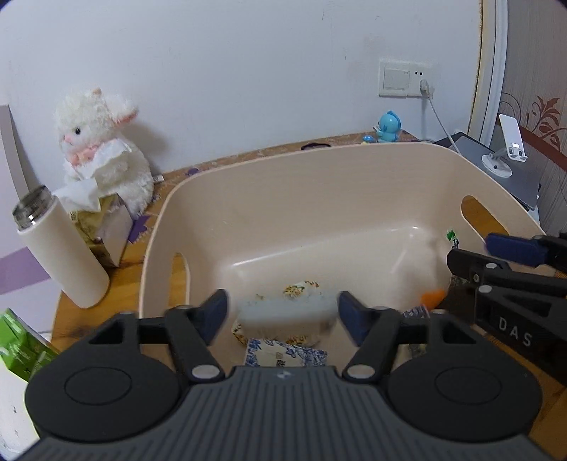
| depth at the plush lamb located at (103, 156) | 31.5 centimeters. |
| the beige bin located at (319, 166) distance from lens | 25.6 centimeters. |
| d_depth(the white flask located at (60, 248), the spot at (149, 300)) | 7.0 centimeters. |
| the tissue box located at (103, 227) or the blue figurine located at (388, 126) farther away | The blue figurine. |
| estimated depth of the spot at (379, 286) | 26.7 centimeters. |
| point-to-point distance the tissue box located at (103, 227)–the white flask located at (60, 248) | 9.0 centimeters. |
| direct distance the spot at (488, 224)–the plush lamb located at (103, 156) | 59.8 centimeters. |
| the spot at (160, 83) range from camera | 38.4 centimeters. |
